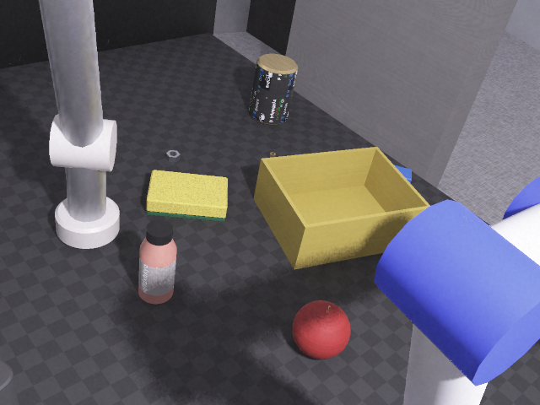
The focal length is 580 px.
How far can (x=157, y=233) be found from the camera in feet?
2.129

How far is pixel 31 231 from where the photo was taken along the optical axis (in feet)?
2.508

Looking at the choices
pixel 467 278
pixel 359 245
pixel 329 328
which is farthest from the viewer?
pixel 359 245

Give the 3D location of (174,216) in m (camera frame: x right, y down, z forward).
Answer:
(-0.136, 0.020, 0.830)

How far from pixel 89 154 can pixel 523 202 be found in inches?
18.21

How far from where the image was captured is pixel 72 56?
562 millimetres

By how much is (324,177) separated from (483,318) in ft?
2.241

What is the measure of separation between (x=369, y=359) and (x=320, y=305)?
0.096 metres

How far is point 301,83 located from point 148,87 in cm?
131.8

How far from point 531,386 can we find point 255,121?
2.054ft

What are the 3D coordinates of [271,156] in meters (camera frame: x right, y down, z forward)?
(0.002, -0.078, 0.989)

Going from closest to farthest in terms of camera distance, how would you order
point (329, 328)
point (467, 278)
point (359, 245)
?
point (467, 278), point (329, 328), point (359, 245)

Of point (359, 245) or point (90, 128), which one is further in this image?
point (359, 245)

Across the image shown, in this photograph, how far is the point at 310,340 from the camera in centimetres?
64.6

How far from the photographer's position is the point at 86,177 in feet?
2.301

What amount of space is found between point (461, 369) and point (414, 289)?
39 millimetres

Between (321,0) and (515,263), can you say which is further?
(321,0)

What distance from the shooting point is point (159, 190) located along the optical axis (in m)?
0.829

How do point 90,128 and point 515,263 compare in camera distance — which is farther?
point 90,128

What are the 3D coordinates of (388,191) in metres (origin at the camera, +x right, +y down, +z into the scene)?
(0.184, -0.016, 0.904)

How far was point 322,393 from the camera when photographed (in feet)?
2.115

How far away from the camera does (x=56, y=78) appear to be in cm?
59.0

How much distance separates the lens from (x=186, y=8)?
1268 millimetres
